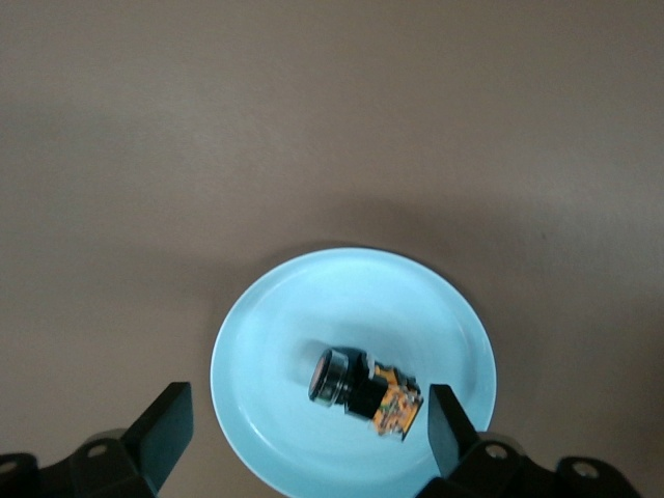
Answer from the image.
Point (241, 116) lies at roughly 252 millimeters from the camera.
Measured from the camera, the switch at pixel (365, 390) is 249 millimeters away.
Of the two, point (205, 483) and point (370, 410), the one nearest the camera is point (370, 410).
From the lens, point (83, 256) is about 272 millimeters away.
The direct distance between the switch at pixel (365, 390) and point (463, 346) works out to 71 millimeters.
